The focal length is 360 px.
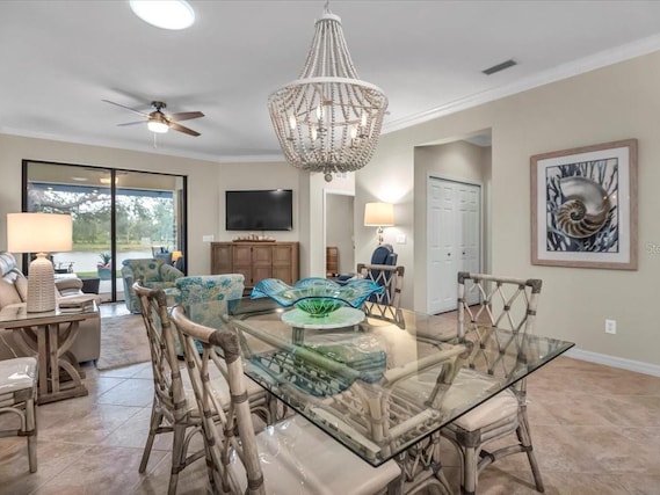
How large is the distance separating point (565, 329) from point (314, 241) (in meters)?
4.33

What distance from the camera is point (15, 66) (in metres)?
3.30

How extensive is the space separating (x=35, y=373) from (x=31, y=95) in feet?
11.8

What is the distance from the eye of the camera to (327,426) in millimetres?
1061

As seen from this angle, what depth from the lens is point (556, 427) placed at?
2130 mm

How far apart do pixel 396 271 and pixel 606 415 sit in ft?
5.19

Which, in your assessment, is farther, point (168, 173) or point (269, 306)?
point (168, 173)

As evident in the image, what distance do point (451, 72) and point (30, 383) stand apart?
12.5 ft

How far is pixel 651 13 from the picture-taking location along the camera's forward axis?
2.50m

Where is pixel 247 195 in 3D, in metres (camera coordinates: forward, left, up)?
(6.87, 1.57, 0.99)

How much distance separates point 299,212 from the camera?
6.87 metres

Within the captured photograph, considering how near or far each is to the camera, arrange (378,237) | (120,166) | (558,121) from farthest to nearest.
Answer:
1. (120,166)
2. (378,237)
3. (558,121)

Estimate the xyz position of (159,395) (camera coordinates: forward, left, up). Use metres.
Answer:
(1.64, 0.77, -0.67)

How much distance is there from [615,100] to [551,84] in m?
0.56

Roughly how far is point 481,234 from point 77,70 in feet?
18.8

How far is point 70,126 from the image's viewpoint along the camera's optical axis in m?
5.06

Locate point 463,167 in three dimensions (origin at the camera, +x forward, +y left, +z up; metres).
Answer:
(5.53, -2.05, 1.23)

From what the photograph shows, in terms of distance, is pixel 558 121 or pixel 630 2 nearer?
pixel 630 2

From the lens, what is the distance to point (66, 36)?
2.79 meters

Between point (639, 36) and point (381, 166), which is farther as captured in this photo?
point (381, 166)

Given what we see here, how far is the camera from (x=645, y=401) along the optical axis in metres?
2.44

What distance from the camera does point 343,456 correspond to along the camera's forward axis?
1.16 m

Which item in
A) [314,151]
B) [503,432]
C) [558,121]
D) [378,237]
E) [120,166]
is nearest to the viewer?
[503,432]
